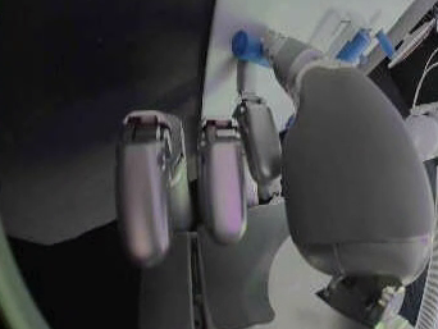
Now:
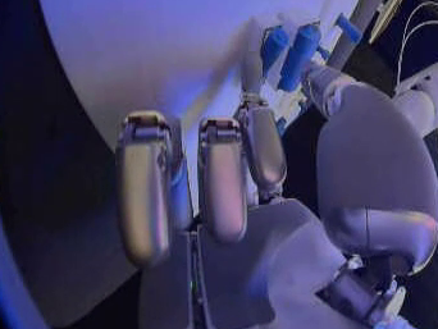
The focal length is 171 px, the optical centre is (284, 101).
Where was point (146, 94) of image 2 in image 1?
[254, 27]
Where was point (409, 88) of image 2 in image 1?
[422, 113]
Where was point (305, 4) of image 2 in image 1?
[363, 10]
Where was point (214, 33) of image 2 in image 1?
[311, 6]
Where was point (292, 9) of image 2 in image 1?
[355, 11]
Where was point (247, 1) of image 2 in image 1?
out of view
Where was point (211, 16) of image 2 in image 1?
out of view
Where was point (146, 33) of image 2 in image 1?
out of view
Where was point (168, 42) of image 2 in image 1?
out of view
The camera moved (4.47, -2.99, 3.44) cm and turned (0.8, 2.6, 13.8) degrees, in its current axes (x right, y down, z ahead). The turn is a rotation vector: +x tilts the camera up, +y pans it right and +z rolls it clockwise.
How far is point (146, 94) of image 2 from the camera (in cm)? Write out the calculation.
Same point in image 1: (254, 27)
Lens distortion: too large to triangulate
Depth by eye ≈ 8.1 cm
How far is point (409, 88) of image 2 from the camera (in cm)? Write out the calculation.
Same point in image 1: (422, 113)
Lens distortion: too large to triangulate
Depth by eye ≈ 32.1 cm
